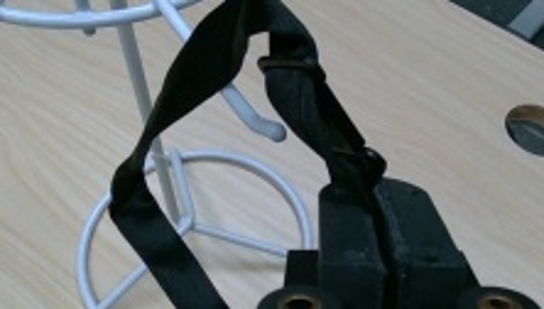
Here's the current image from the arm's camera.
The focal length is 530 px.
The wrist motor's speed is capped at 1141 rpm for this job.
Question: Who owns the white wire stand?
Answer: I can't tell from the photo who owns the stand.

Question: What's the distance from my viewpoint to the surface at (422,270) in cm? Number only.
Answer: 7.6

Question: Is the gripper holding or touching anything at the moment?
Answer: The gripper doesn't appear to be holding anything, though the black strap hangs right by it and may be touching it.

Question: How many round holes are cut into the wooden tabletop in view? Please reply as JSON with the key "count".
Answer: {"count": 1}

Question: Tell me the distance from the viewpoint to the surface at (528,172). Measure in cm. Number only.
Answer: 35.5

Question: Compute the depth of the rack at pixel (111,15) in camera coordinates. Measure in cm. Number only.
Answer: 13.5

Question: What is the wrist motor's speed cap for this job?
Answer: 1141 rpm

